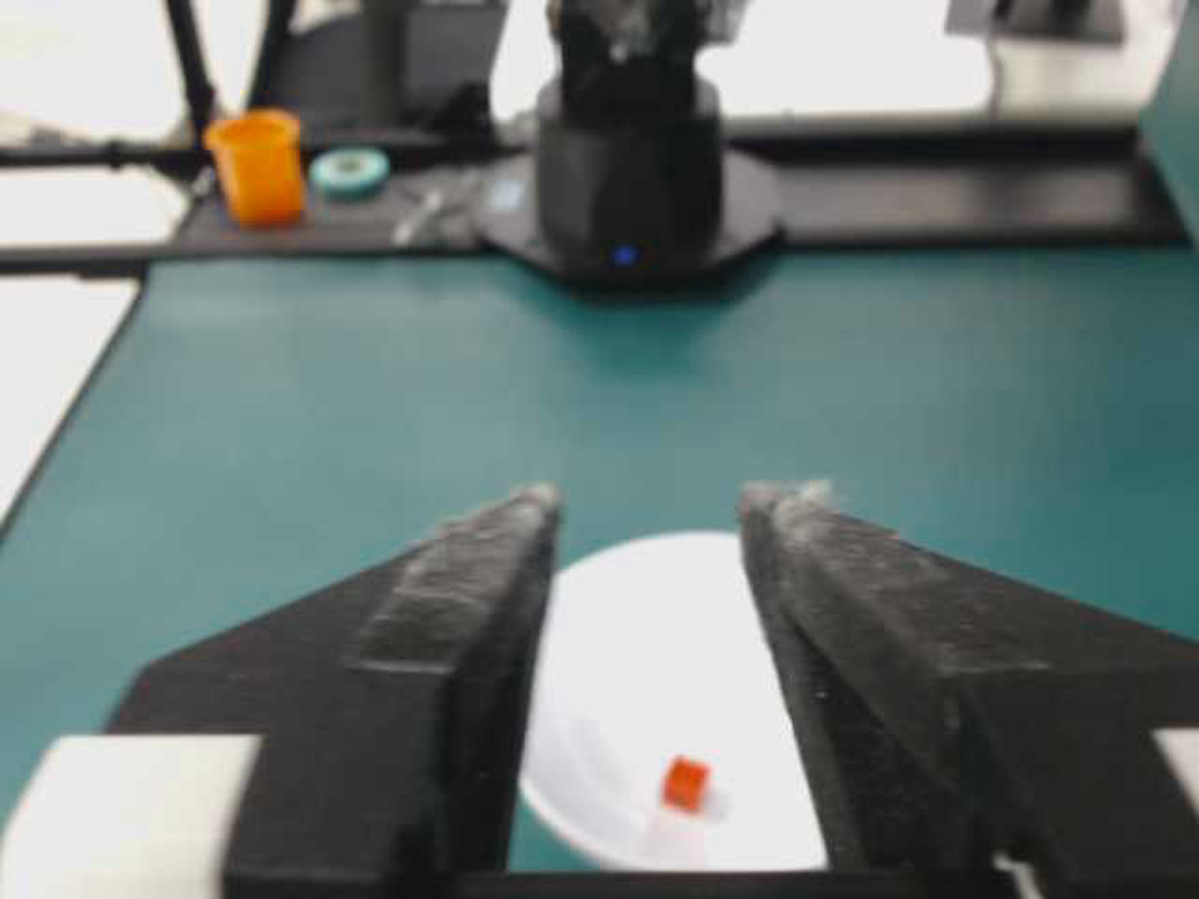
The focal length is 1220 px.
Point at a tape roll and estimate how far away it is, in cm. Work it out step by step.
Location: (349, 169)
Opposite edges: (310, 177), (388, 172)
Size in the image = √((388 - 310)² + (177 - 172)²) = 78 px
True size ≈ 5.8 cm
Distance from the camera = focal length · true size / size in the image = 1220 · 5.8 / 78 = 90.7 cm
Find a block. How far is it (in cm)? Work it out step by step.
Location: (684, 785)
Opposite edges: (678, 810), (693, 758)
Size in the image = √((693 - 678)² + (810 - 758)²) = 54 px
True size ≈ 1.9 cm
Distance from the camera = focal length · true size / size in the image = 1220 · 1.9 / 54 = 42.9 cm
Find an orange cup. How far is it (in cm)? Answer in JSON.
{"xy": [253, 165], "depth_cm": 83.7}
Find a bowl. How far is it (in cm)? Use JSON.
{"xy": [637, 637], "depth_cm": 48.1}
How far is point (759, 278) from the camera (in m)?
0.780
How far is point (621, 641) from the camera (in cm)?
47.8
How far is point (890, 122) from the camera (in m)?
0.952
